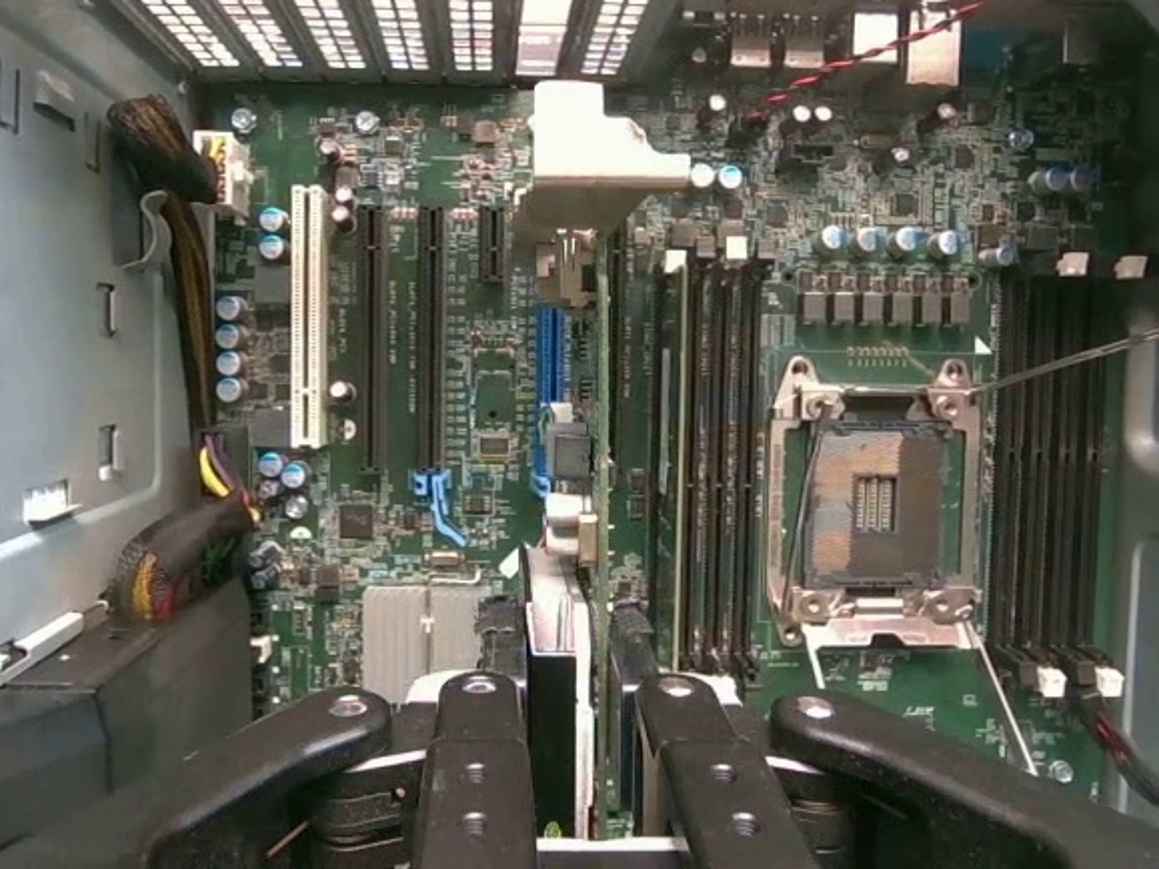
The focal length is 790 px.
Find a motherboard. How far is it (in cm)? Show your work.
Position in the image: (827, 497)
Edges: (223, 410), (1117, 434)
Span in pixels = √((1117 − 223)² + (434 − 410)²) = 894 px
Actual span ≈ 31.8 cm
Depth = focal length × actual span ÷ span in pixels = 790 × 31.8 ÷ 894 = 28.1 cm
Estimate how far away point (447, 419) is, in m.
0.273
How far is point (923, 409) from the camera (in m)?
0.277
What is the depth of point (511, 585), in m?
0.276
